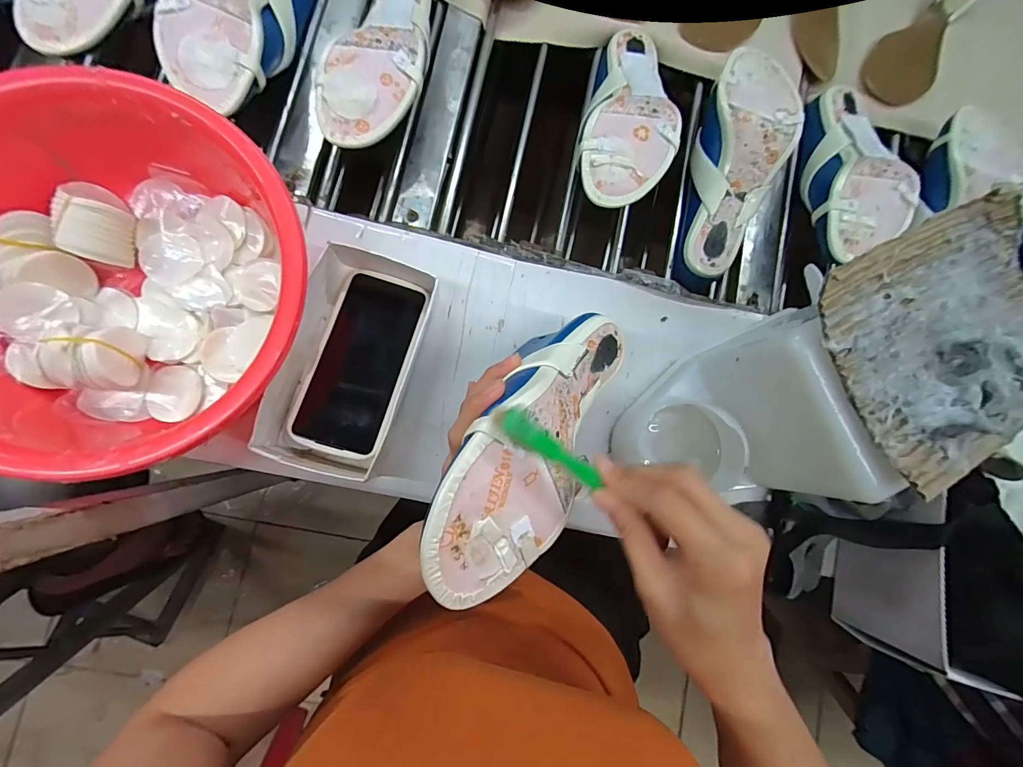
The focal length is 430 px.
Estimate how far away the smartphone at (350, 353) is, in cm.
38.7
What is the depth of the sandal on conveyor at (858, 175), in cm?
49.4
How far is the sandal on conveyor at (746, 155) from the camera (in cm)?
48.4
